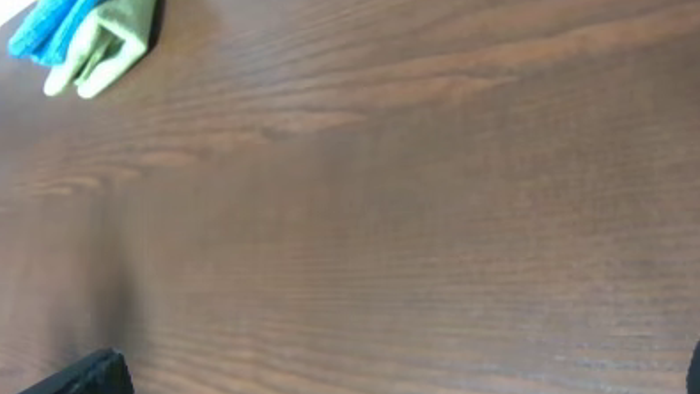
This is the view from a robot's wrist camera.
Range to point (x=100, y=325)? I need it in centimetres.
51.9 cm

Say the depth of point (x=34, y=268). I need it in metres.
0.642 m

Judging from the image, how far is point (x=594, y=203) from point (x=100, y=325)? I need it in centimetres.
43.4 cm

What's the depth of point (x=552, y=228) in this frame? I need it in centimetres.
26.6 cm

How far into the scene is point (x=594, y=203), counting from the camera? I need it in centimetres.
25.5 cm

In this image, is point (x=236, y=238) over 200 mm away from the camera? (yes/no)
yes

